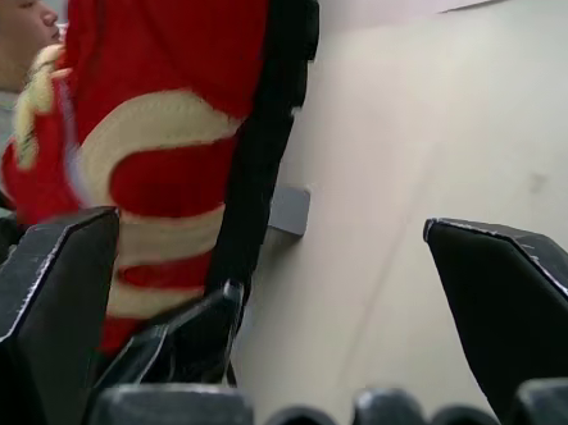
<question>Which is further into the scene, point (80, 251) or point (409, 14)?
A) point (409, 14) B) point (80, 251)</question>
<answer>A</answer>
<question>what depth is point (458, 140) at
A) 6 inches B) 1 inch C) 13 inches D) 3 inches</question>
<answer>C</answer>
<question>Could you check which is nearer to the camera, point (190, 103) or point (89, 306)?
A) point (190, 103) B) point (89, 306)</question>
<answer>B</answer>
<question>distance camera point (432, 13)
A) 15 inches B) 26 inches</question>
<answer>A</answer>
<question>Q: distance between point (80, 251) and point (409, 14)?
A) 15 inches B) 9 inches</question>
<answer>A</answer>
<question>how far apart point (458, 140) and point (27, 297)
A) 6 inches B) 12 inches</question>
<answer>B</answer>
